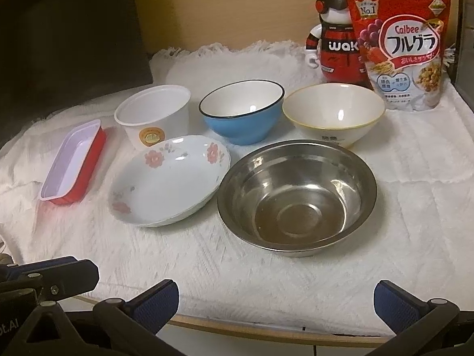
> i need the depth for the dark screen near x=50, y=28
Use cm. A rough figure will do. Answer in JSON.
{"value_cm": 47}
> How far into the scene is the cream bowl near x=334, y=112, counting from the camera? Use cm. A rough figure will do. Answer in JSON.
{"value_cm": 47}
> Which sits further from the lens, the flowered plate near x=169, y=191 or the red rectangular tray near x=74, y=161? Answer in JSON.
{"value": "red rectangular tray"}
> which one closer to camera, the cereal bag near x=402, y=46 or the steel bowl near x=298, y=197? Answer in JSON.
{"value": "steel bowl"}
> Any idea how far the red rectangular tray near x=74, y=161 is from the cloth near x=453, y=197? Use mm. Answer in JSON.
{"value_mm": 671}
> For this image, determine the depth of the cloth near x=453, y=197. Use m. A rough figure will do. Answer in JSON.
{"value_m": 0.35}
